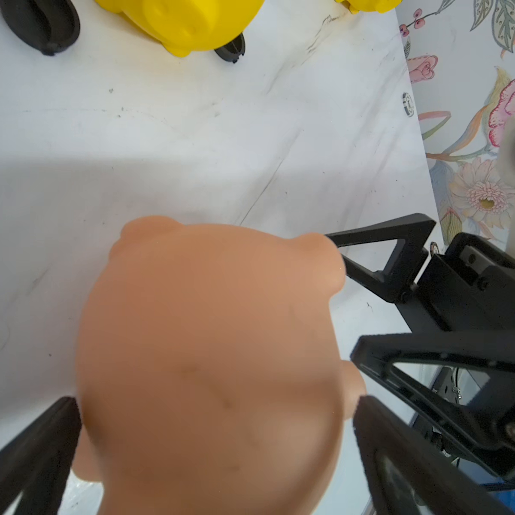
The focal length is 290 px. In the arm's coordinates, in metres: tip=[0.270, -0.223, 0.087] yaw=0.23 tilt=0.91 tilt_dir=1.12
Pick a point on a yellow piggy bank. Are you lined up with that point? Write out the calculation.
Yellow piggy bank: at (192, 25)
Going straight down, the gripper lands at: (219, 414)
Offset right in the picture ≈ 0.002 m
Offset up in the picture ≈ 0.161 m
Picture right, in the arm's axes = (cos(yaw), sin(yaw)) = (cos(0.23), sin(0.23)) = (0.974, 0.228)
Picture up, in the arm's axes = (-sin(yaw), cos(yaw)) = (-0.228, 0.974)
Move = offset right * picture right + offset up * picture up = 0.002 * (0.974, 0.228) + 0.161 * (-0.228, 0.974) = (-0.035, 0.157) m
Target = tip + move = (0.270, -0.223) + (-0.035, 0.157) = (0.235, -0.066) m
Length of the move = sqrt((-0.035)^2 + 0.157^2) = 0.161 m
Lined up (within 0.02 m)? 0.161 >= 0.02, so no
